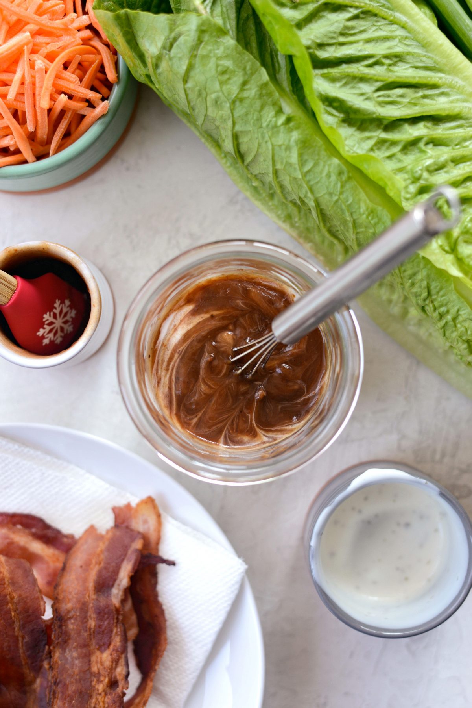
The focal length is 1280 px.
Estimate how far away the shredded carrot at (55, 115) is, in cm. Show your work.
Endpoints: (64, 95), (46, 142)
Real span ≈ 2.2 cm
Span in the image = √((64 - 46)² + (142 - 95)²) = 50 px
Distance = focal length × real span / span in the image = 1280 × 2.2 / 50 = 56.3 cm
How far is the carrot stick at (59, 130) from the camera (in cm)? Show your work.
Endpoints: (70, 110), (49, 155)
Real span ≈ 2.2 cm
Span in the image = √((70 - 49)² + (155 - 110)²) = 50 px
Distance = focal length × real span / span in the image = 1280 × 2.2 / 50 = 56.3 cm
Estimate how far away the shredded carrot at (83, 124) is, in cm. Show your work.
Endpoints: (57, 150), (108, 102)
Real span ≈ 3.1 cm
Span in the image = √((108 - 57)² + (150 - 102)²) = 70 px
Distance = focal length × real span / span in the image = 1280 × 3.1 / 70 = 56.7 cm
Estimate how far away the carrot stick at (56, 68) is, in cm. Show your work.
Endpoints: (35, 60), (79, 60)
Real span ≈ 1.9 cm
Span in the image = 79 - 35 = 44 px
Distance = focal length × real span / span in the image = 1280 × 1.9 / 44 = 55.3 cm
